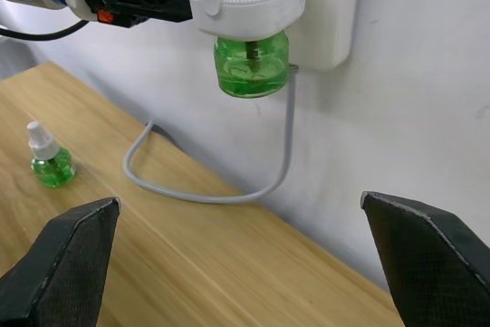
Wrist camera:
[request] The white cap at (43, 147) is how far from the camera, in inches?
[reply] Maybe 14.8 inches.
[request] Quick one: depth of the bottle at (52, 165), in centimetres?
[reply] I'd estimate 39.0 centimetres.
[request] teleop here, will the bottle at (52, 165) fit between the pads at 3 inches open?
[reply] yes
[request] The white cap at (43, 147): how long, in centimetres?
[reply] It's about 4.4 centimetres long.
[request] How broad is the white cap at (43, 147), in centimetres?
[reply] Around 2.6 centimetres, I'd say.
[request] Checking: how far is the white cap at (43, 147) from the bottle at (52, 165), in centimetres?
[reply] roughly 2.4 centimetres
